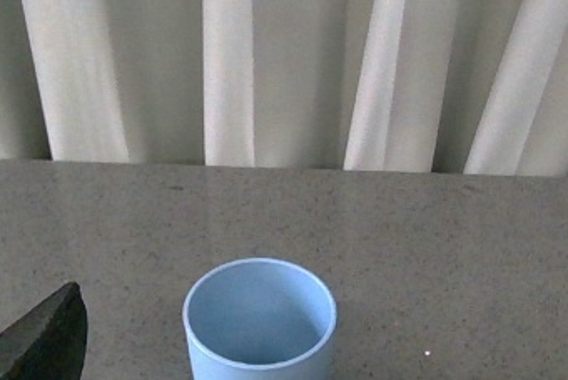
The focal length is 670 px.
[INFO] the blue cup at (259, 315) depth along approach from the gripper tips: 21.9 cm
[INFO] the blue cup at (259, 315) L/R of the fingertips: left
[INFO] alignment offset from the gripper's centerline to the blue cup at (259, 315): left by 2.9 cm / down by 20.2 cm
